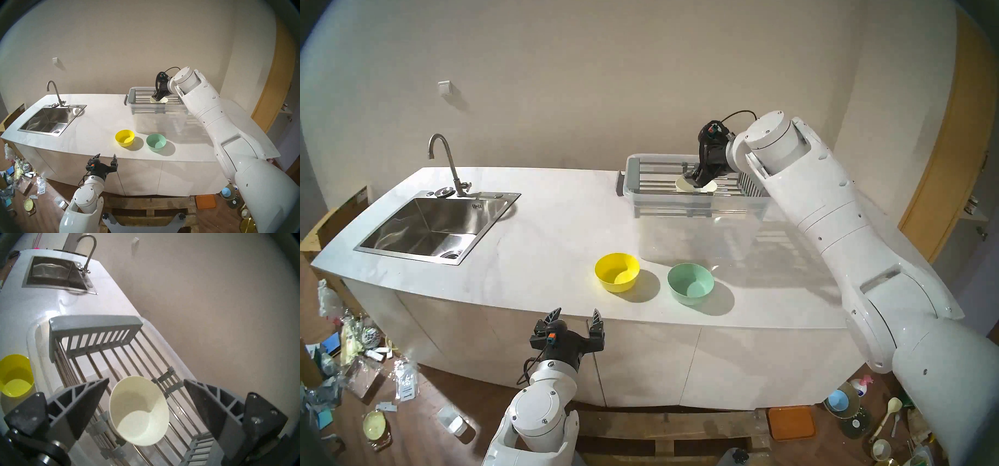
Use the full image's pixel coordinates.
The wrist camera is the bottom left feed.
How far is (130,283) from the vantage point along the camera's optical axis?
122.0cm

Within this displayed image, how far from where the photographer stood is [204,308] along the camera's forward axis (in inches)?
31.55

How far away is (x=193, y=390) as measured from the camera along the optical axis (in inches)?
3.71

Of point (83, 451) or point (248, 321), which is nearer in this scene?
point (83, 451)

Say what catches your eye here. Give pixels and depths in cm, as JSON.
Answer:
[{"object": "cream bowl", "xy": [140, 412], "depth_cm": 21.1}]

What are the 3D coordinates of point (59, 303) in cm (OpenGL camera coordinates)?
(-41.8, 20.9, -47.9)

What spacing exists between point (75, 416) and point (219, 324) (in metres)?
0.91

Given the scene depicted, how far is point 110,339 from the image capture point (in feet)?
0.90

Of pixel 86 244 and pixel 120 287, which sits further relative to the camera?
pixel 86 244

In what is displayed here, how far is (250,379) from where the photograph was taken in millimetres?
674

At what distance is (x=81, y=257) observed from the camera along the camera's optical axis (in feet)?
3.19

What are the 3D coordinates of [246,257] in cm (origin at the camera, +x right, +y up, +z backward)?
(64.0, 58.9, -53.8)

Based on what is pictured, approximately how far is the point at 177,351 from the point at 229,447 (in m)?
0.97

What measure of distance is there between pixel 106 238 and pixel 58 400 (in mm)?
2139

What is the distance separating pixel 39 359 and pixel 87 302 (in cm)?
42.3

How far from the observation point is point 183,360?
0.97m

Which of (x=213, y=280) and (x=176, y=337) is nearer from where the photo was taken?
(x=213, y=280)

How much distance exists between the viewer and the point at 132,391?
218 mm
